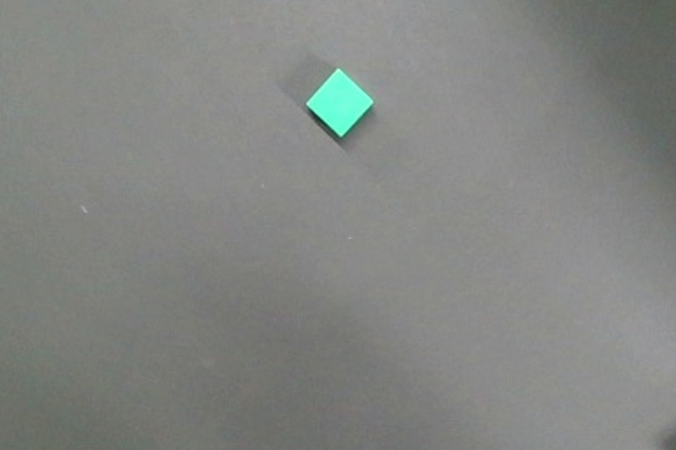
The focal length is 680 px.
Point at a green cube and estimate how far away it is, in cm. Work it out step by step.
Pixel: (340, 102)
Edge pixels: (322, 122), (357, 84)
Span in the image = sqrt((357 - 322)^2 + (122 - 84)^2) = 52 px
True span ≈ 3.9 cm
Depth = focal length * true span / span in the image = 680 * 3.9 / 52 = 51.0 cm
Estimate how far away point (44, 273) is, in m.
0.547
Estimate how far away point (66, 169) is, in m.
0.529
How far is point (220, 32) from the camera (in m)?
0.511
